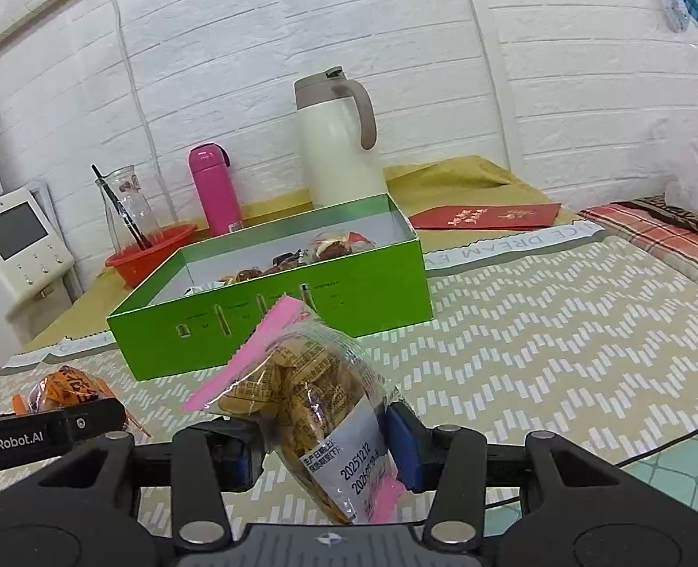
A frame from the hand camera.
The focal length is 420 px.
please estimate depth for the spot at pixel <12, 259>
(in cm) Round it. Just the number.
64
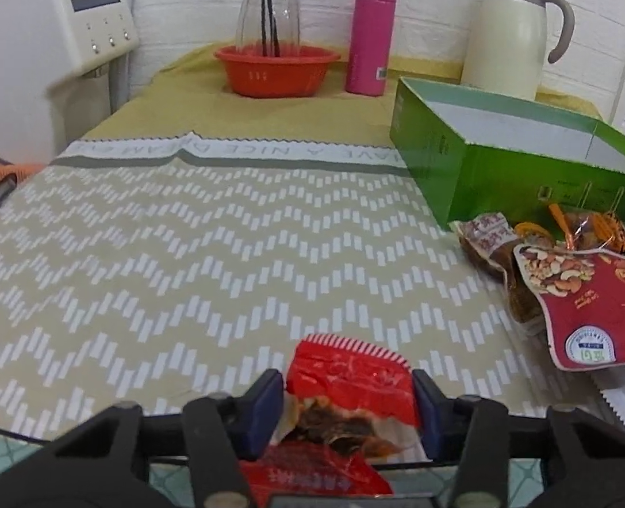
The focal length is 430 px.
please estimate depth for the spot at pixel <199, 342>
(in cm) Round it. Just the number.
20
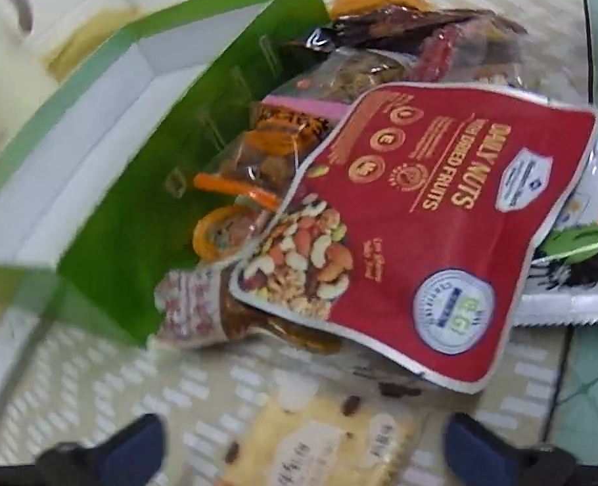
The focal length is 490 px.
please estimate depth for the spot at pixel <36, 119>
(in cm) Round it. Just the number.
36
